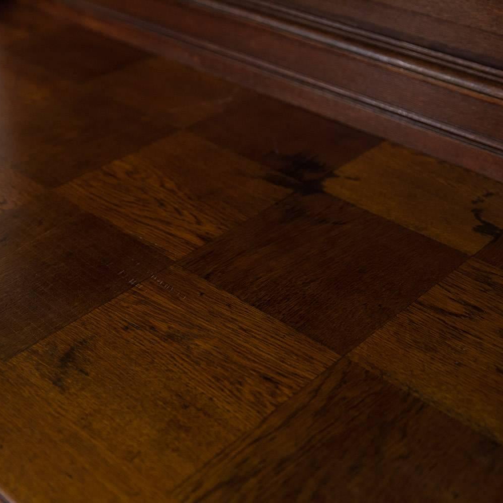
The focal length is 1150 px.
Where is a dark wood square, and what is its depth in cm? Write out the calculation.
Location: (325, 266)
Opposite edges: (186, 259), (453, 268)
Size in the image = sqrt((453 - 186)**2 + (268 - 259)**2) = 267 px
True size ~ 15.0 cm
Distance from the camera = focal length * true size / size in the image = 1150 * 15.0 / 267 = 64.6 cm
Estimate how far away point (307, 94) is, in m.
0.82
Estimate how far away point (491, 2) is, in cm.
69.4
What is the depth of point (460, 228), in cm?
68.0
